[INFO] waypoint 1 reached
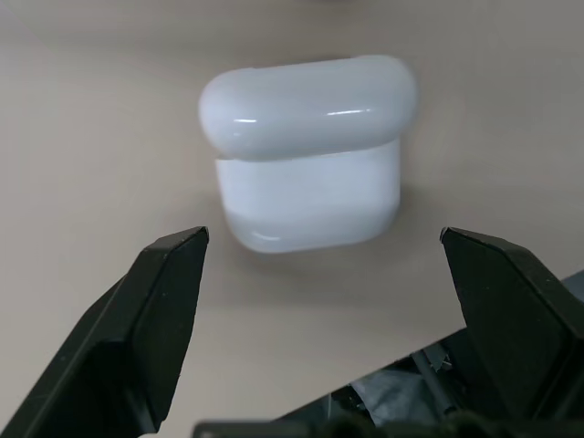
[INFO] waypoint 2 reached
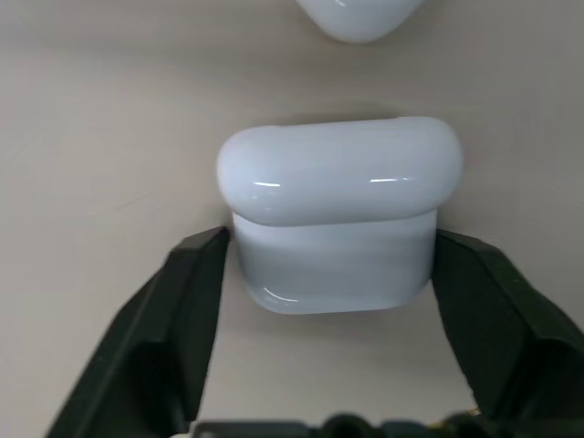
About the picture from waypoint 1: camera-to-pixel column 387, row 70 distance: 3 inches.
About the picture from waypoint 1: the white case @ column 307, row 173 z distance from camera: 3 inches.
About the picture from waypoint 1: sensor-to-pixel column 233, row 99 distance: 3 inches.
